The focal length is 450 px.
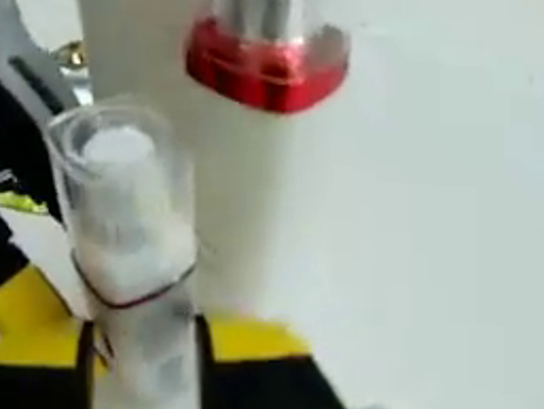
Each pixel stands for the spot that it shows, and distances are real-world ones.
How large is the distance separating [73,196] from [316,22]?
0.071 meters

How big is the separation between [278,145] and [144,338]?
0.211 ft

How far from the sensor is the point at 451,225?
0.249m

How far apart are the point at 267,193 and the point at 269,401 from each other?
0.059m

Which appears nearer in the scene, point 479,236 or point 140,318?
point 140,318

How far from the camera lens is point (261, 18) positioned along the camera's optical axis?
9.7 cm

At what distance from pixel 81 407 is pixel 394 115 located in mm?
303

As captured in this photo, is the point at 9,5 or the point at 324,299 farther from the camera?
the point at 324,299

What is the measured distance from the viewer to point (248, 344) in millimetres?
95

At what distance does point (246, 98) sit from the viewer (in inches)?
4.02

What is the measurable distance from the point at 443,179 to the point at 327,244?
10.3cm

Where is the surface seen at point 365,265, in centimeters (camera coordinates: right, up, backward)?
(4.8, -3.2, -22.3)

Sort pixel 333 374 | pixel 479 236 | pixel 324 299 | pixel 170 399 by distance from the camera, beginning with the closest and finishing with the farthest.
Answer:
pixel 170 399, pixel 333 374, pixel 324 299, pixel 479 236

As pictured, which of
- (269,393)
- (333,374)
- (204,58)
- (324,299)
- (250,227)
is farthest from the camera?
(324,299)

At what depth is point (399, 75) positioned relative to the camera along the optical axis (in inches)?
14.79

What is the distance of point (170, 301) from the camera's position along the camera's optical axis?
113 millimetres

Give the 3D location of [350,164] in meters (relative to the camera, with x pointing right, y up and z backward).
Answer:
(0.050, 0.024, -0.280)

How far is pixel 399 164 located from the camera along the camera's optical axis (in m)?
0.285

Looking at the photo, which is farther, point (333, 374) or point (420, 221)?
point (420, 221)

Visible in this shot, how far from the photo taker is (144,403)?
0.509ft

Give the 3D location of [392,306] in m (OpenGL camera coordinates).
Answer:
(0.060, -0.050, -0.207)

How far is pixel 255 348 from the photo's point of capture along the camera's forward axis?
0.093 meters

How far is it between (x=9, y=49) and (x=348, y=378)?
18.4 cm
